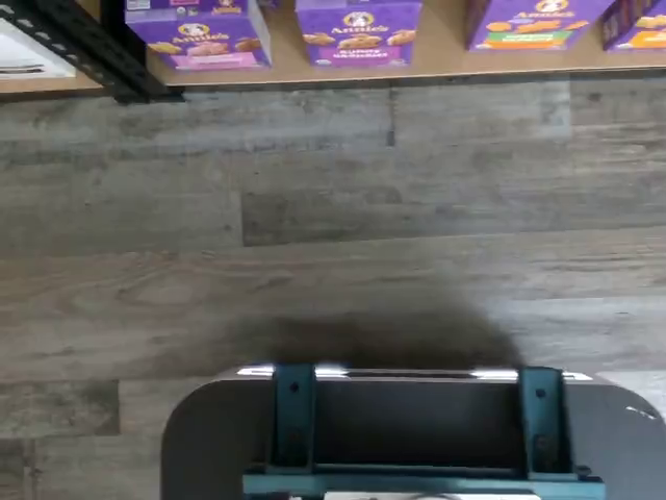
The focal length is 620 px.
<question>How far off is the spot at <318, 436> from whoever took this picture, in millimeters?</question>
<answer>621 mm.</answer>
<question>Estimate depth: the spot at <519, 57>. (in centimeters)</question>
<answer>88 cm.</answer>
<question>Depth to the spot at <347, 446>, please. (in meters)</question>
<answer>0.62 m.</answer>
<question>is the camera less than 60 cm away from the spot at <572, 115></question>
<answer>No.</answer>
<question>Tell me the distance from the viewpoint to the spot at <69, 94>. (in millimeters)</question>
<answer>984 mm.</answer>
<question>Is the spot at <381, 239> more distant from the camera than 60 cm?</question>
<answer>Yes.</answer>
